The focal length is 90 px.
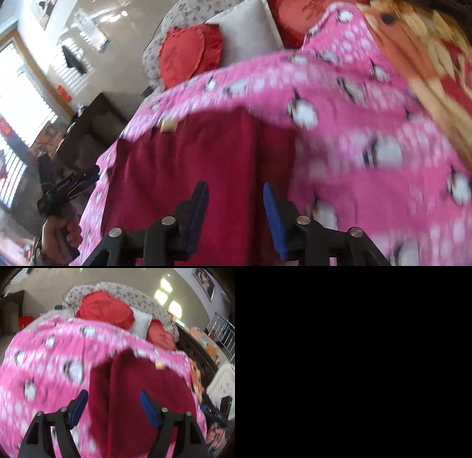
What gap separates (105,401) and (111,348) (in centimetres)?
14.4

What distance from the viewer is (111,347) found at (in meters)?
0.247

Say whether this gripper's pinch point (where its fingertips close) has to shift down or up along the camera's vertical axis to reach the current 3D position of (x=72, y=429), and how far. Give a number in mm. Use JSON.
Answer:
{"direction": "down", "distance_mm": 79}

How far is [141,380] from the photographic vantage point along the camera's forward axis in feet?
0.714

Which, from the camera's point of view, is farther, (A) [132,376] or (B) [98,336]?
(B) [98,336]

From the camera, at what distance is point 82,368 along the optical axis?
18.9cm

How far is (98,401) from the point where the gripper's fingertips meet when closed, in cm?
4.7

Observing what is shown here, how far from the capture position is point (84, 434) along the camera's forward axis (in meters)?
0.125

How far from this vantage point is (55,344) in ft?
0.605

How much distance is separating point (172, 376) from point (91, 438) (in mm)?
298

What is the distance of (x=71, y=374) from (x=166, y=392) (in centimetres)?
26.2

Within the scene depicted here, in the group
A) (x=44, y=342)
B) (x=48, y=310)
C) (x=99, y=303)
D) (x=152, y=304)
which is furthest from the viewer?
(x=48, y=310)

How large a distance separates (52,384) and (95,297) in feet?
2.244

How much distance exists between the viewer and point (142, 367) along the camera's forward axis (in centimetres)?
23.0

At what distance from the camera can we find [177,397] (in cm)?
22.6

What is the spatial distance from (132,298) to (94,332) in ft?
2.237

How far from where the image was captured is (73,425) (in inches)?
2.41

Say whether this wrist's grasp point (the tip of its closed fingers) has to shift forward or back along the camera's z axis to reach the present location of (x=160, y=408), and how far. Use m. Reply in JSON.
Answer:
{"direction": "back", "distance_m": 0.057}

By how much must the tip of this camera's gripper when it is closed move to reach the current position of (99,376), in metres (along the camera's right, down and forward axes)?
(-0.027, -0.019, 0.037)

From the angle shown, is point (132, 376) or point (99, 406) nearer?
point (99, 406)

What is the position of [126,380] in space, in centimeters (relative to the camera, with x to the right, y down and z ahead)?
(2.8, 2.8, 20.0)

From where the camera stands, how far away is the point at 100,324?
29.8 cm

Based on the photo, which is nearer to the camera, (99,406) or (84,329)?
(99,406)

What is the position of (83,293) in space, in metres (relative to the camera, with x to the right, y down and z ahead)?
(-0.253, -0.628, 0.528)

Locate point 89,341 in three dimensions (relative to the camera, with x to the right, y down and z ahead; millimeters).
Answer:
(-64, -69, 223)

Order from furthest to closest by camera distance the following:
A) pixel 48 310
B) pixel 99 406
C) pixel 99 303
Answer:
1. pixel 48 310
2. pixel 99 303
3. pixel 99 406

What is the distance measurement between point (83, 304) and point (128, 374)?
25.16 inches
